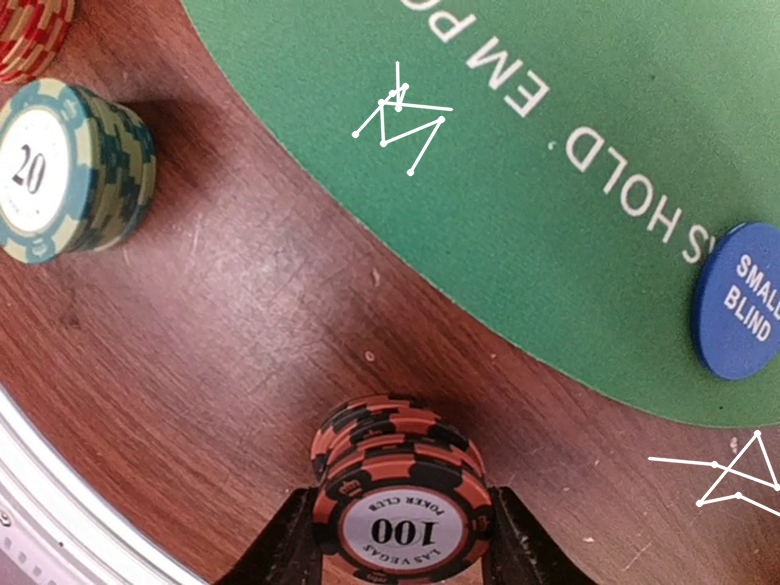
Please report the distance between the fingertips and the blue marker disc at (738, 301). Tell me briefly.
109 mm away.
